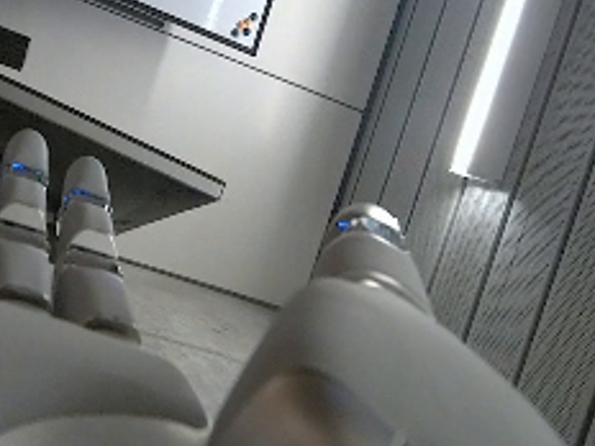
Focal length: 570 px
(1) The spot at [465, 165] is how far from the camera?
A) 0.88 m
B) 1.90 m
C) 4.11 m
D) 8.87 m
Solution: B)
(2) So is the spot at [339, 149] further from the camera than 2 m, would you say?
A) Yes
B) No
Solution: A)
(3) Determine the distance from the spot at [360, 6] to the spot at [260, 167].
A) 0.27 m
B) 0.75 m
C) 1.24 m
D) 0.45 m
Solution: B)
